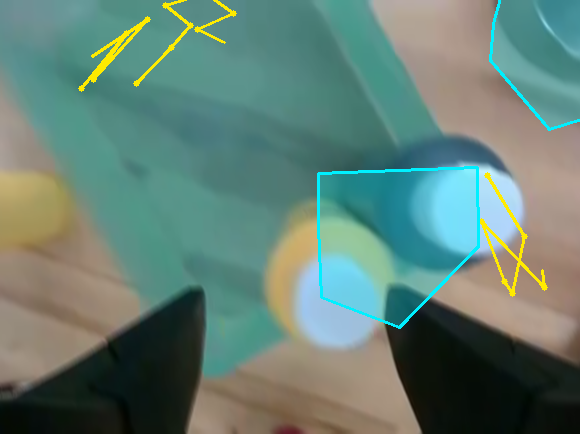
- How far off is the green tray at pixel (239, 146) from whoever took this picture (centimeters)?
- 29.4 centimeters
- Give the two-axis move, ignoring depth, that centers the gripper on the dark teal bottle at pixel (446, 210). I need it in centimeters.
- Right by 4.3 centimeters, up by 1.9 centimeters
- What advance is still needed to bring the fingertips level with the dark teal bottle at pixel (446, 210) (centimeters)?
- 2.6 centimeters
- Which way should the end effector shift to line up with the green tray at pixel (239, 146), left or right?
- Left
